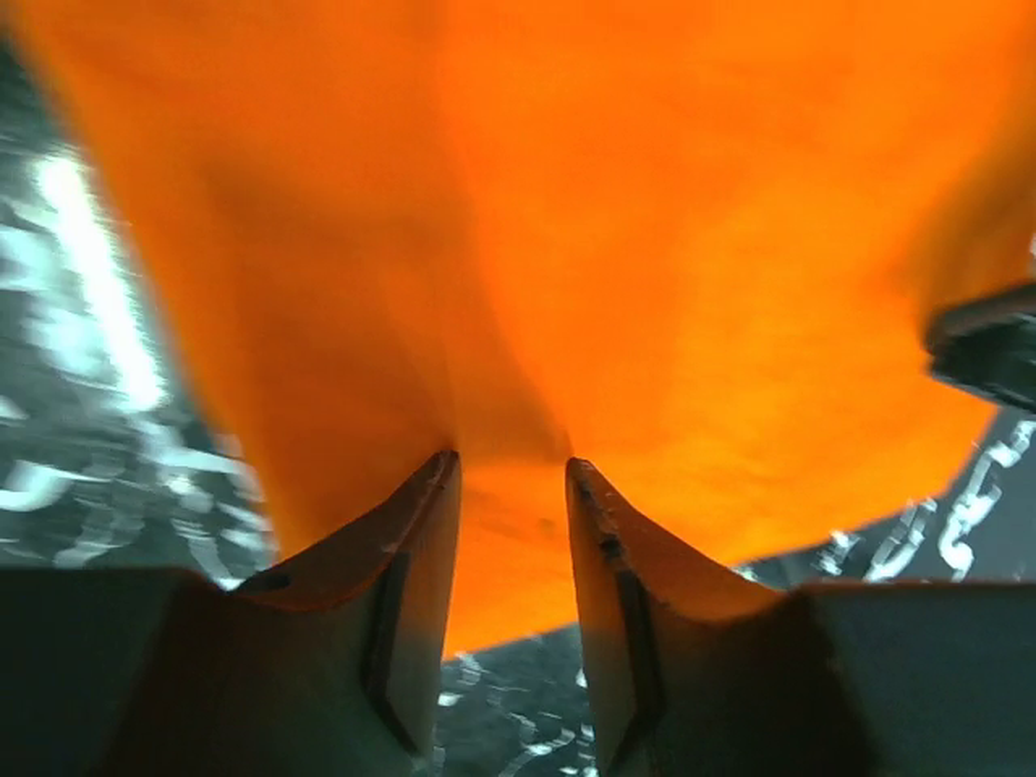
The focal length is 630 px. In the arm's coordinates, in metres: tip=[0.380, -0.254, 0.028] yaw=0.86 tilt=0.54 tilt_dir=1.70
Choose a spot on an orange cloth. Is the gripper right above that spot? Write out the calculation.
Orange cloth: pixel (649, 238)
Where the gripper would land: (506, 467)
Offset right in the image ≈ 0.030 m
Offset up in the image ≈ 0.054 m
Image right, in the arm's axes = (cos(yaw), sin(yaw)) = (cos(0.86), sin(0.86)) = (0.652, 0.758)
Image up, in the arm's axes = (-sin(yaw), cos(yaw)) = (-0.758, 0.652)
Move = offset right · image right + offset up · image up = 0.030 · (0.652, 0.758) + 0.054 · (-0.758, 0.652) = (-0.021, 0.058) m
New position = tip + move = (0.380, -0.254) + (-0.021, 0.058) = (0.359, -0.196) m
Length of the move = √((-0.021)² + 0.058²) = 0.062 m
Lined up (within 0.02 m)? 0.062 ≥ 0.02, so no
